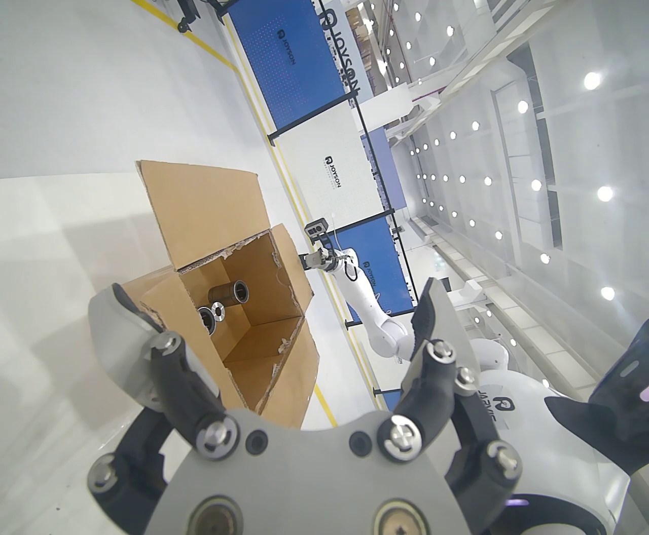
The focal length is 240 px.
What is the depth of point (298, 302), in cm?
58.8
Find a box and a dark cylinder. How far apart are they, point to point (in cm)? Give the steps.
Box: pixel (260, 355), depth ~ 49.0 cm
Dark cylinder: pixel (228, 294), depth ~ 50.8 cm
Gap in the image plane ~ 14.1 cm
Depth gap = 50.8 - 49.0 = 1.8 cm
Distance = sqrt(gap in the image plane**2 + depth gap**2) = sqrt(14.1**2 + 1.8**2) = 14.2 cm
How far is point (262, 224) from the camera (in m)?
0.51
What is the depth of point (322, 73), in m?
2.62
